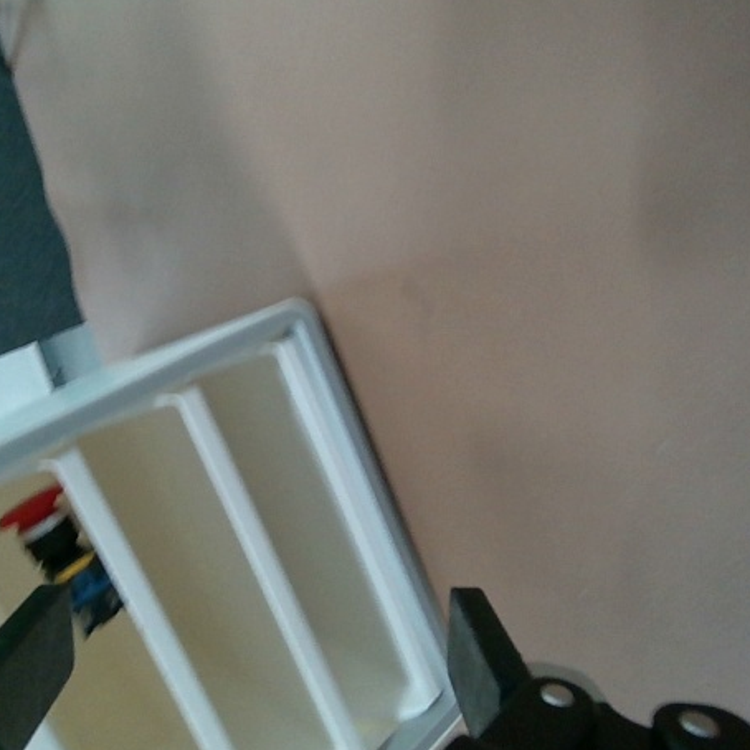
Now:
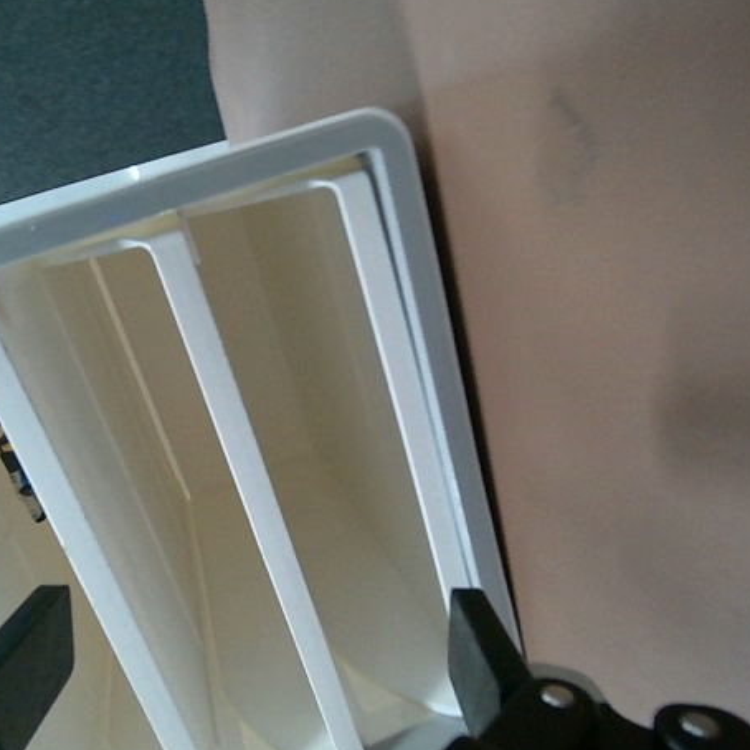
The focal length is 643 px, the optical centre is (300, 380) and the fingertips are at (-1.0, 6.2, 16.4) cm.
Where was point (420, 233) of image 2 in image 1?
[331, 368]
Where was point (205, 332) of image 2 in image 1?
[219, 450]
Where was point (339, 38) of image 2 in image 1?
[242, 261]
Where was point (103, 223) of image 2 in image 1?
[147, 388]
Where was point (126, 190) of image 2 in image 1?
[166, 366]
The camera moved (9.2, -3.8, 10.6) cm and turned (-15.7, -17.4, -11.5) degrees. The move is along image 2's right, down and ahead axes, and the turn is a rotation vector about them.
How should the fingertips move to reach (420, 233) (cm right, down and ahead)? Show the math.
Same point in image 1: (331, 368)
Lens distortion: small
With the camera's turn undone = (331, 368) rotated by (15.7, 17.4, 11.5) degrees = (563, 208)
Shift in x = 563 − 420 = 143 px
Pixels from centre = 563 − 300 = 263 px
Depth = (focal length × move right − pixels from centre × move ahead) ÷ shift = (643 × 9.2 − 263 × 10.6) ÷ 143 = (5915.6 − 2787.8) ÷ 143 = 3127.8 ÷ 143 = 21.9 cm
Right of the camera = (x − centre x) × depth ÷ focal length = (420 − 300) × 21.9 ÷ 643 = 4.1 cm
Down from the camera = (y − centre y) × depth ÷ focal length = (233 − 380) × 21.9 ÷ 643 = -5.0 cm
From the fingertips = (right, down, depth) − fingertips = (4.1, -5.0, 21.9) − (-1.0, 6.2, 16.4) = (5.1, -11.2, 5.5) cm
Between the fingers? no
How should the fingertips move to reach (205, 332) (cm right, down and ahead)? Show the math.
Same point in image 1: (219, 450)
Lens distortion: small
With the camera's turn undone = (219, 450) rotated by (15.7, 17.4, 11.5) degrees = (422, 274)
Shift in x = 422 − 205 = 217 px
Pixels from centre = 422 − 300 = 122 px
Depth = (focal length × move right − pixels from centre × move ahead) ÷ shift = (643 × 9.2 − 122 × 10.6) ÷ 217 = (5915.6 − 1293.2) ÷ 217 = 4622.4 ÷ 217 = 21.3 cm
Right of the camera = (x − centre x) × depth ÷ focal length = (205 − 300) × 21.3 ÷ 643 = -3.1 cm
Down from the camera = (y − centre y) × depth ÷ focal length = (332 − 380) × 21.3 ÷ 643 = -1.6 cm
From the fingertips = (right, down, depth) − fingertips = (-3.1, -1.6, 21.3) − (-1.0, 6.2, 16.4) = (-2.1, -7.8, 4.9) cm
Between the fingers? no
